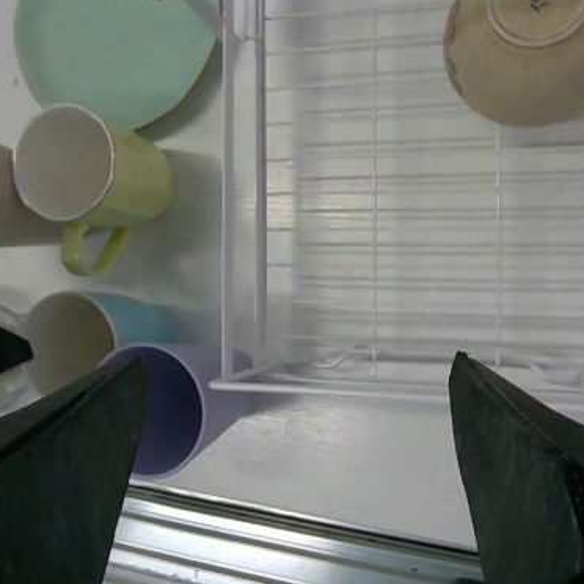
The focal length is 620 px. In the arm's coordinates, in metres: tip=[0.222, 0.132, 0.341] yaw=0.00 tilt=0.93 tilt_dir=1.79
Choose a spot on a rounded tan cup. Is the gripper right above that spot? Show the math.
Rounded tan cup: pixel (536, 33)
Going straight down, the gripper lands at: (439, 326)
Error right in the picture ≈ 0.066 m
Error up in the picture ≈ 0.171 m
Picture right, in the arm's axes = (cos(yaw), sin(yaw)) = (cos(0.00), sin(0.00)) = (1.000, 0.000)
Picture up, in the arm's axes = (-sin(yaw), cos(yaw)) = (0.000, 1.000)
Move = error right * picture right + error up * picture up = 0.066 * (1.000, 0.000) + 0.171 * (0.000, 1.000) = (0.066, 0.171) m
Target = tip + move = (0.222, 0.132) + (0.066, 0.171) = (0.288, 0.303) m
Length of the move = sqrt(0.066^2 + 0.171^2) = 0.183 m
Lined up (within 0.02 m)? 0.183 >= 0.02, so no
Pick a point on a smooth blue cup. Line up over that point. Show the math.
Smooth blue cup: pixel (73, 327)
Going straight down, the gripper lands at: (439, 326)
Error right in the picture ≈ -0.270 m
Error up in the picture ≈ -0.002 m
Picture right, in the arm's axes = (cos(yaw), sin(yaw)) = (cos(0.00), sin(0.00)) = (1.000, 0.000)
Picture up, in the arm's axes = (-sin(yaw), cos(yaw)) = (0.000, 1.000)
Move = error right * picture right + error up * picture up = -0.270 * (1.000, 0.000) + (-0.002) * (0.000, 1.000) = (-0.270, -0.002) m
Target = tip + move = (0.222, 0.132) + (-0.270, -0.002) = (-0.048, 0.130) m
Length of the move = sqrt((-0.270)^2 + (-0.002)^2) = 0.270 m
Lined up before moving (within 0.02 m)? 0.270 >= 0.02, so no
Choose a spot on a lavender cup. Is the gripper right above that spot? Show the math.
Lavender cup: pixel (187, 418)
Going straight down, the gripper lands at: (439, 326)
Error right in the picture ≈ -0.179 m
Error up in the picture ≈ -0.069 m
Picture right, in the arm's axes = (cos(yaw), sin(yaw)) = (cos(0.00), sin(0.00)) = (1.000, 0.000)
Picture up, in the arm's axes = (-sin(yaw), cos(yaw)) = (0.000, 1.000)
Move = error right * picture right + error up * picture up = -0.179 * (1.000, 0.000) + (-0.069) * (0.000, 1.000) = (-0.179, -0.069) m
Target = tip + move = (0.222, 0.132) + (-0.179, -0.069) = (0.043, 0.063) m
Length of the move = sqrt((-0.179)^2 + (-0.069)^2) = 0.192 m
Lined up (within 0.02 m)? 0.192 >= 0.02, so no
